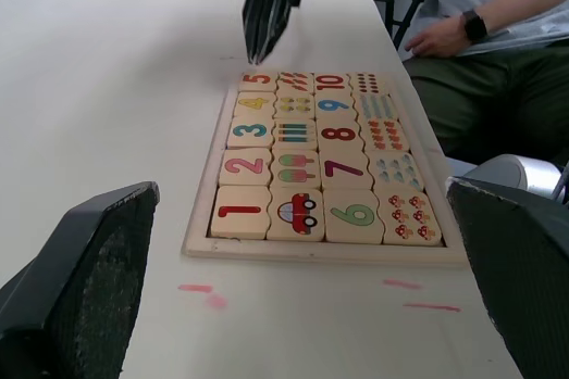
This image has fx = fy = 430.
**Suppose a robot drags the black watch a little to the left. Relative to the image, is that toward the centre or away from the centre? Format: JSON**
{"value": "toward the centre"}

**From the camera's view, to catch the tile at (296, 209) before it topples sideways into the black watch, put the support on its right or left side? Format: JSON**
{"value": "right"}

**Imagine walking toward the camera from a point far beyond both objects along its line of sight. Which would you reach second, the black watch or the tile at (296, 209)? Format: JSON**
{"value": "the tile"}

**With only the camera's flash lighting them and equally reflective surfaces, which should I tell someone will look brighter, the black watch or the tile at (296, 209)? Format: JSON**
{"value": "the tile"}

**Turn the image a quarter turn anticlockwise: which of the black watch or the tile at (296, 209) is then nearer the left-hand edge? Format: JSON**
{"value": "the black watch"}

